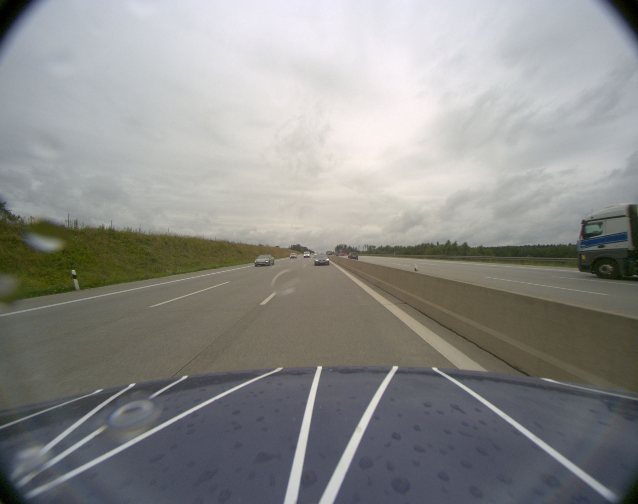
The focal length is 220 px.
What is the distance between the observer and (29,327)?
5775 millimetres

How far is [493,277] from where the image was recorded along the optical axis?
46.9 feet

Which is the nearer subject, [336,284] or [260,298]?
[260,298]

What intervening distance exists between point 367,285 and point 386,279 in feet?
6.50

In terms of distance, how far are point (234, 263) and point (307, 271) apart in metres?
20.4

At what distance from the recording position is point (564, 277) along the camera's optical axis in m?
13.2

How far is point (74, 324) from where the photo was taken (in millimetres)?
5917

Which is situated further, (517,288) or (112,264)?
(112,264)

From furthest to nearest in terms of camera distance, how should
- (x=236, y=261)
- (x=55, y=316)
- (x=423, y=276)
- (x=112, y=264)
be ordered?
(x=236, y=261)
(x=112, y=264)
(x=423, y=276)
(x=55, y=316)

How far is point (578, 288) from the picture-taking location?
991 cm

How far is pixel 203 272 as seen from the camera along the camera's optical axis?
880 inches

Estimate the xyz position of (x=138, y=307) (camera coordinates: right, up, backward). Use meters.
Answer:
(-6.19, -1.81, -7.62)

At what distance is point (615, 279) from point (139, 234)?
39.5m

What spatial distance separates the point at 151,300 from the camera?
8.70 metres

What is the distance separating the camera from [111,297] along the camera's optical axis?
31.9ft

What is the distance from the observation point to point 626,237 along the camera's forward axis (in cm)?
1079

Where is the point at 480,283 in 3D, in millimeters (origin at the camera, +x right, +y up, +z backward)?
(8567, -1549, -11981)

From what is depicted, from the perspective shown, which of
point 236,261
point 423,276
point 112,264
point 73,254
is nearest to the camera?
point 423,276

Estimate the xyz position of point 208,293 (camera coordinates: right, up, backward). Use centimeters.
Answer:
(-491, -172, -981)

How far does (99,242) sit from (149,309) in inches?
748

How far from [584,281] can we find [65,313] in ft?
73.2

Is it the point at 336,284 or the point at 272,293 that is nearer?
the point at 272,293

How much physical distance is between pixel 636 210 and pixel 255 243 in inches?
2897
